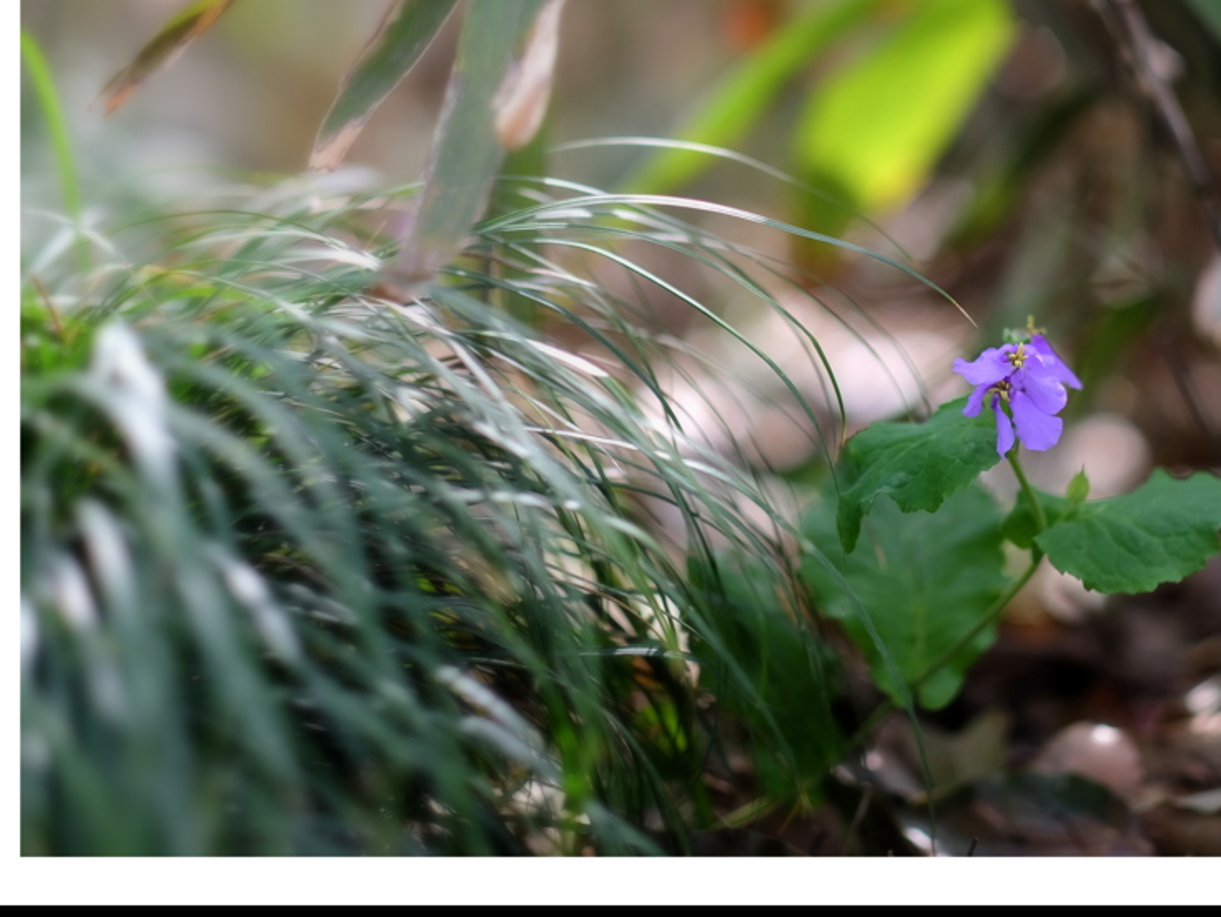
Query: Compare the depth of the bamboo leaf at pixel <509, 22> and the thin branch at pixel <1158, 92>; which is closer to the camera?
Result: the bamboo leaf
